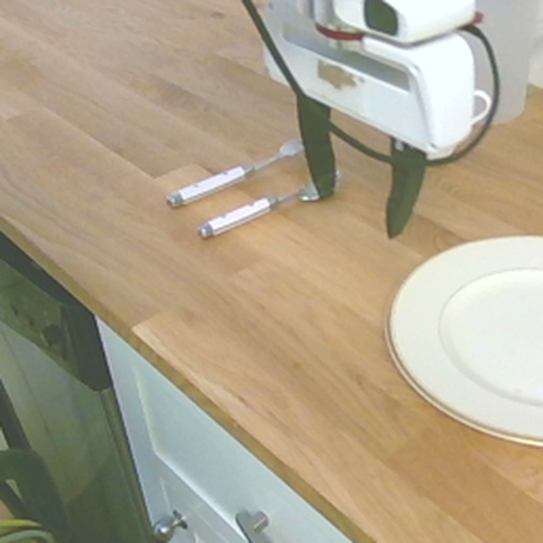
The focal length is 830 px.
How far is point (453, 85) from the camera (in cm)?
55.1
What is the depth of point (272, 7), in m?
0.635
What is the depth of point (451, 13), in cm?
53.3
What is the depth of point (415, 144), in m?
0.601
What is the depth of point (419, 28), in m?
0.521
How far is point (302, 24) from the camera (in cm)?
62.2
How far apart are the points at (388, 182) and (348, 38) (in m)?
0.112
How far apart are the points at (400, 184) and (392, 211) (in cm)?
2.9
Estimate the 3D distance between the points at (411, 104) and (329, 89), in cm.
8.8
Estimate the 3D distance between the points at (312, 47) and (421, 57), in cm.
12.3
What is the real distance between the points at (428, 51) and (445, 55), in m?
0.013
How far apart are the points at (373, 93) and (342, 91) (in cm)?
3.6
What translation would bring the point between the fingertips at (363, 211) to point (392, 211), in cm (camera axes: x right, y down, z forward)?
2.4, 0.5, -4.9
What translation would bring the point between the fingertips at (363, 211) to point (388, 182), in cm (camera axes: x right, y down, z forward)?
2.1, -1.6, -6.1
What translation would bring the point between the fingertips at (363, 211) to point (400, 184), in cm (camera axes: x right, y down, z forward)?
3.0, -1.3, -7.1
